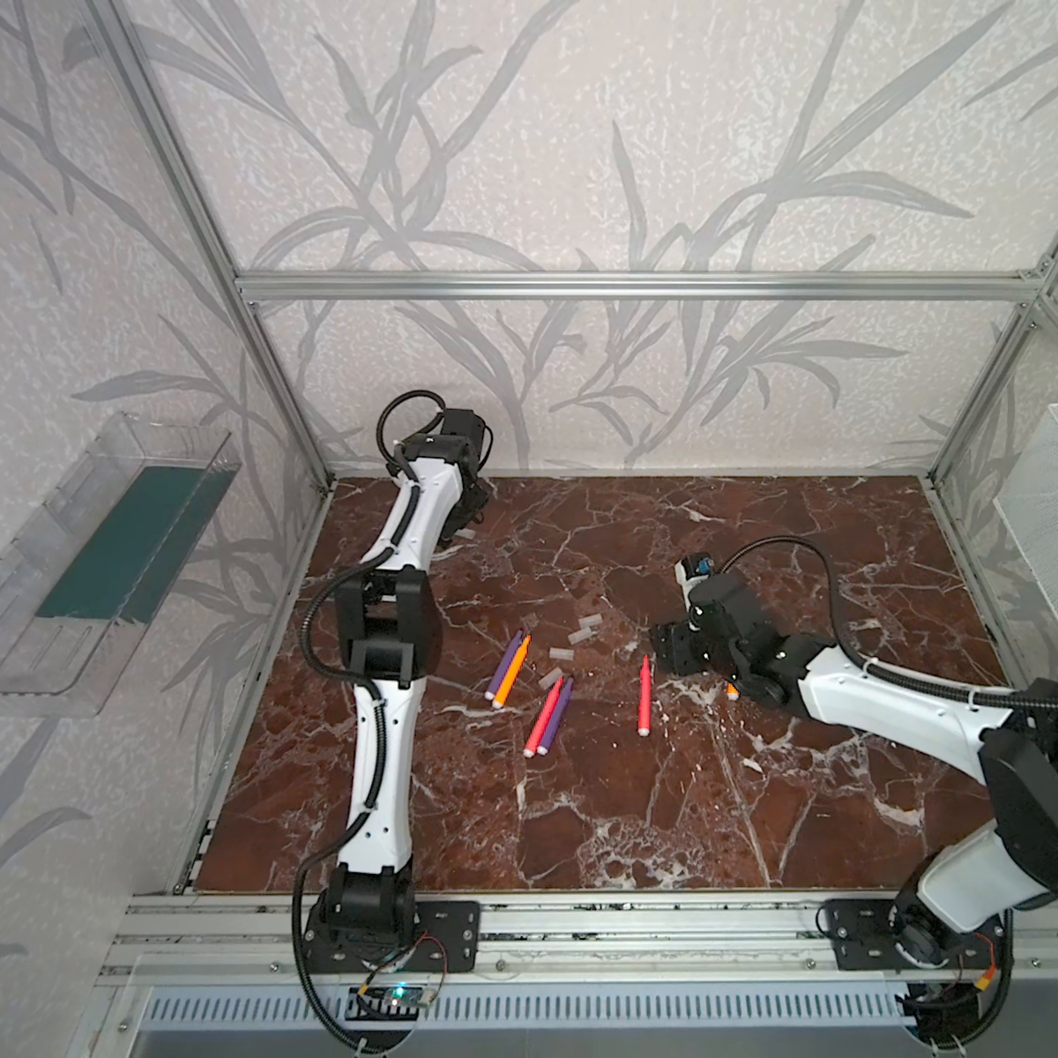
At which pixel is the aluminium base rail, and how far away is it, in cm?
(162, 936), 76.6 cm
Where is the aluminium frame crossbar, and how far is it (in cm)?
(1004, 288), 96.9 cm
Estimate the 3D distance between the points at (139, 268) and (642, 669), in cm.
84.2
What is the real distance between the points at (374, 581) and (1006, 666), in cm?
94.4
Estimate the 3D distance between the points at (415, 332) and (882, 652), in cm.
89.5
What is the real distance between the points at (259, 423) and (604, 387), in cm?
57.8
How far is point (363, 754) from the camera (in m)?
0.669
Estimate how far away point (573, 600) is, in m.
1.062
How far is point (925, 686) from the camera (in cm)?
53.7
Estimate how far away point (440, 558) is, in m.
1.113
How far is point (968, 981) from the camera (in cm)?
72.7
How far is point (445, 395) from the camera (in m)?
1.147
